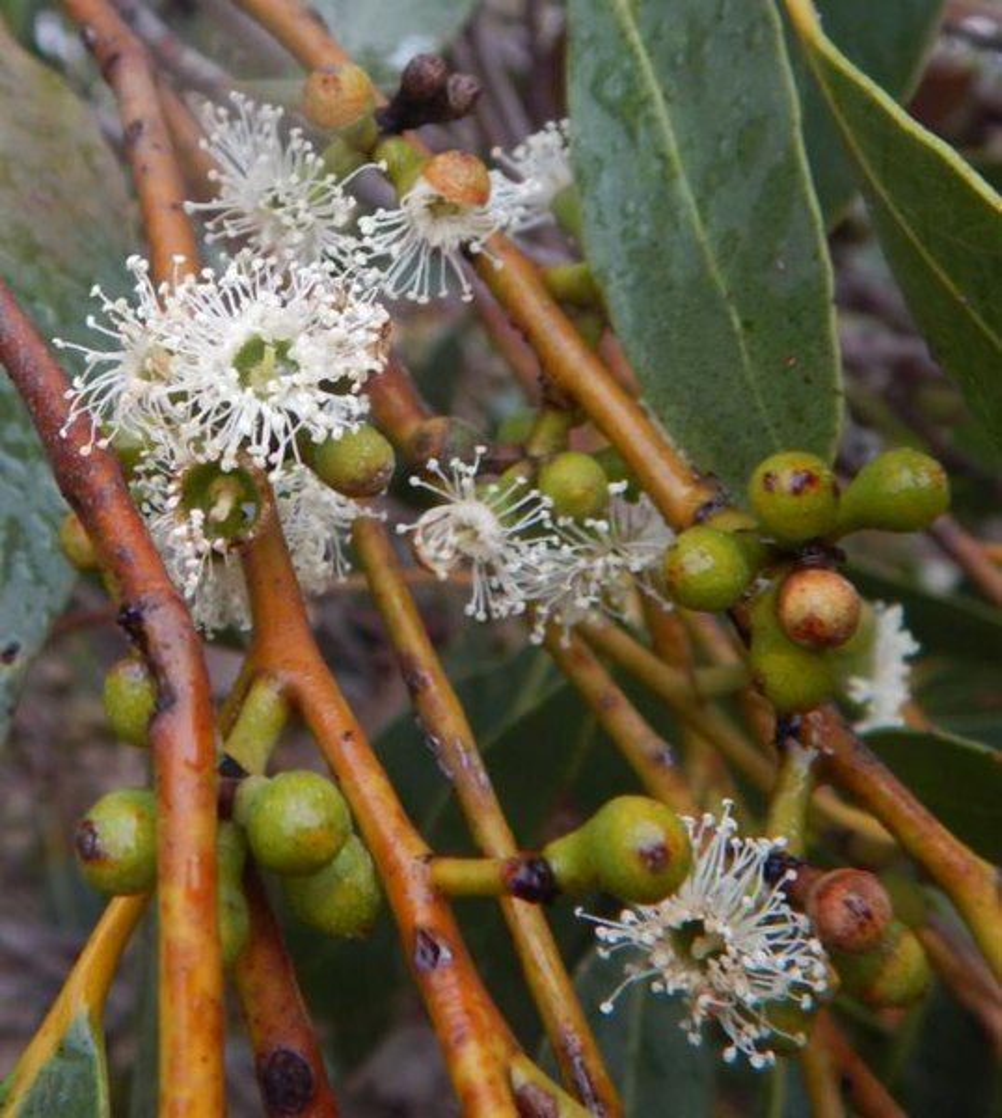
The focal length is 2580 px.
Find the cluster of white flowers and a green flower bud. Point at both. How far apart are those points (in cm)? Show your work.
Cluster of white flowers: at (725, 943), depth ≈ 18.3 cm
Green flower bud: at (624, 852), depth ≈ 16.5 cm
Offset in the image plane ≈ 1.2 cm
Depth offset = 18.3 - 16.5 = 1.8 cm
Straight-line distance = √(offset in the image plane² + depth offset²) = √(1.2² + 1.8²) = 2.2 cm
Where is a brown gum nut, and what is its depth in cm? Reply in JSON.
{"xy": [818, 608], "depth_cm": 17.5}
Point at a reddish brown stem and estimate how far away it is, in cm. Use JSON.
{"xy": [483, 815], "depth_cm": 17.5}
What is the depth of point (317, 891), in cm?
17.0
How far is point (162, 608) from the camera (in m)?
0.160
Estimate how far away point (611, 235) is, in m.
0.204
